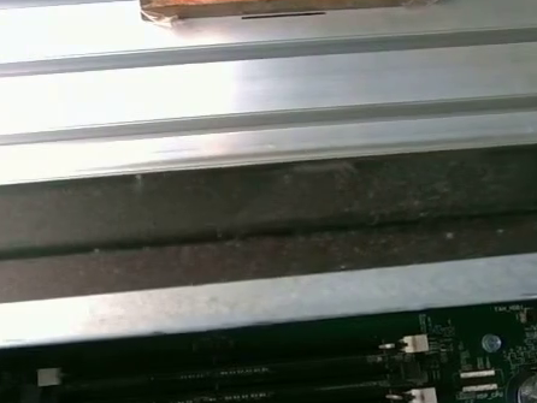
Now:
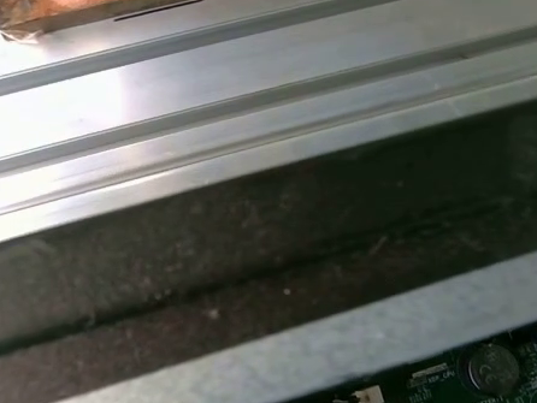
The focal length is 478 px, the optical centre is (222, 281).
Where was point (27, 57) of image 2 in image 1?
[157, 37]
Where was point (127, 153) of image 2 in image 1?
[233, 139]
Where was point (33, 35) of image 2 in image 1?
[168, 19]
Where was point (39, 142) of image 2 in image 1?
[156, 115]
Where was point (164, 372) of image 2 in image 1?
[411, 266]
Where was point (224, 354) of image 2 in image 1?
[453, 263]
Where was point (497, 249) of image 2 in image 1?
moved
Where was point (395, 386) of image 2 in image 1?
[446, 394]
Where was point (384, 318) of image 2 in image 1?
out of view
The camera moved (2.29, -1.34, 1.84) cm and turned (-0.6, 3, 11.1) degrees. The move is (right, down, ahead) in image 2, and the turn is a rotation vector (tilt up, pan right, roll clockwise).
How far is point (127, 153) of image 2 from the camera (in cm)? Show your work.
Same point in image 1: (233, 139)
Lens distortion: small
With the camera's turn undone = (233, 139) rotated by (0.6, -3, -11.1) degrees = (180, 136)
Disparity in x = 180 - 127 = 53 px
Pixels from centre = 180 - 222 = -42 px
Depth = (focal length · move right - pixels from centre · move ahead) / disparity = (478 · 2.29 - (-42) · 1.84) / 53 = (1094.62 - (-77.28)) / 53 = 1171.9 / 53 = 22.1 cm
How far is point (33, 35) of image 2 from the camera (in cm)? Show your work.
Same point in image 1: (168, 19)
Lens distortion: small
With the camera's turn undone = (168, 19) rotated by (0.6, -3, -11.1) degrees = (91, 28)
Disparity in x = 91 - 33 = 58 px
Pixels from centre = 91 - 222 = -131 px
Depth = (focal length · move right - pixels from centre · move ahead) / disparity = (478 · 2.29 - (-131) · 1.84) / 58 = (1094.62 - (-241.04)) / 58 = 1335.66 / 58 = 23.0 cm
